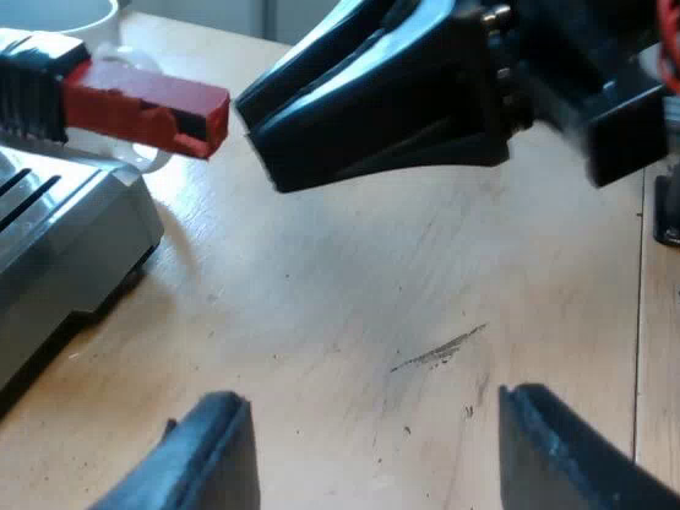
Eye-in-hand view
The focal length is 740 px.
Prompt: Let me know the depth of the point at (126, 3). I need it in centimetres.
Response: 69.1 cm

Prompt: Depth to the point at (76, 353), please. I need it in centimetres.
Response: 34.5 cm

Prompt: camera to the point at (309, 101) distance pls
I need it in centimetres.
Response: 21.3 cm

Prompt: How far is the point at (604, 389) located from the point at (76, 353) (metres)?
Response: 0.248 m

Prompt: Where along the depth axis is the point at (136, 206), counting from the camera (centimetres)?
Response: 36.9 cm

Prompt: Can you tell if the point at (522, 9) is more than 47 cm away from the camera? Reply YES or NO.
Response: NO

